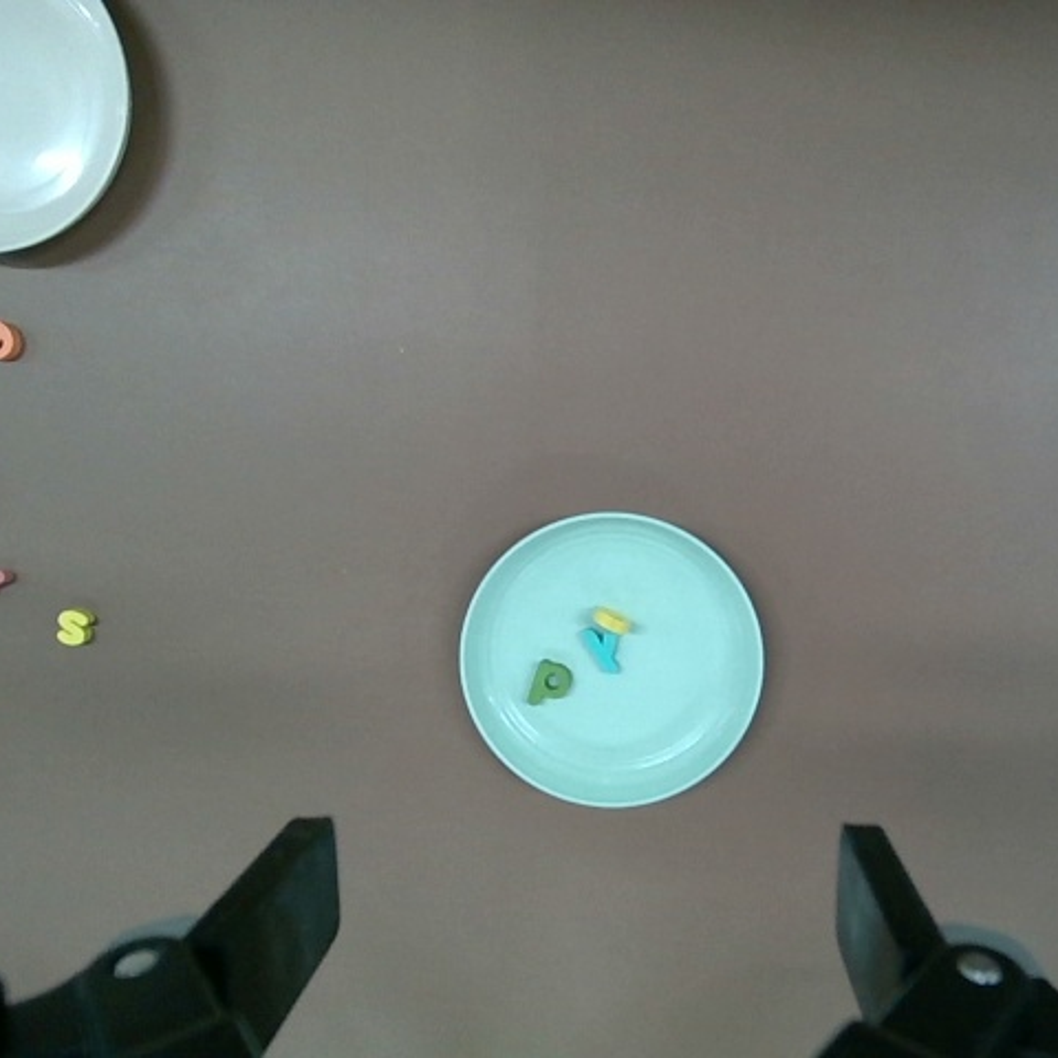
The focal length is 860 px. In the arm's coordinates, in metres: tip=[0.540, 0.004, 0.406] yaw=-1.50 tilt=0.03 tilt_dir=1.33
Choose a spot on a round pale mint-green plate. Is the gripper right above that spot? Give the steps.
Round pale mint-green plate: pixel (638, 732)
Spot straight below the gripper: (647, 558)
Offset right in the image ≈ -0.009 m
Offset up in the image ≈ -0.122 m
Image right, in the arm's axes = (cos(yaw), sin(yaw)) = (cos(-1.50), sin(-1.50)) = (0.071, -0.997)
Image up, in the arm's axes = (-sin(yaw), cos(yaw)) = (0.997, 0.071)
Move = offset right × image right + offset up × image up = -0.009 × (0.071, -0.997) + (-0.122) × (0.997, 0.071) = (-0.122, 0.000) m
New position = tip + move = (0.540, 0.004) + (-0.122, 0.000) = (0.418, 0.004) m
Length of the move = √((-0.122)² + 0.000²) = 0.122 m
Lined up (within 0.02 m)? 0.122 ≥ 0.02, so no
